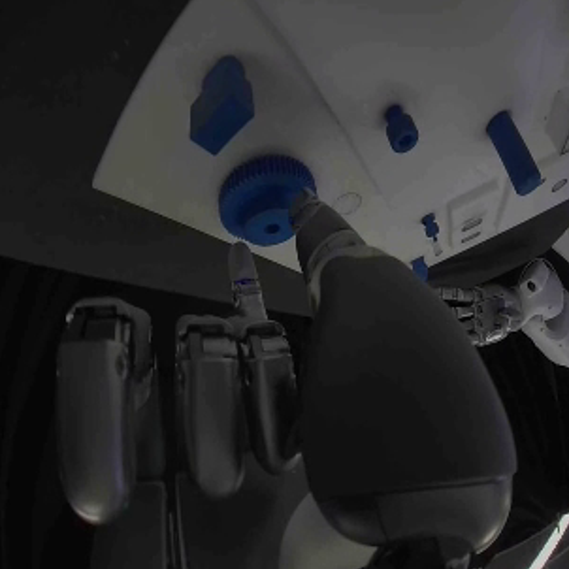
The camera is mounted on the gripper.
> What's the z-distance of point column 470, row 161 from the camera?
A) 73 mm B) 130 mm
B)
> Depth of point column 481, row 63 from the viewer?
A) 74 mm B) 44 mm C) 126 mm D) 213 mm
A)
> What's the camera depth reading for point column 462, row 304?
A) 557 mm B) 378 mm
B)
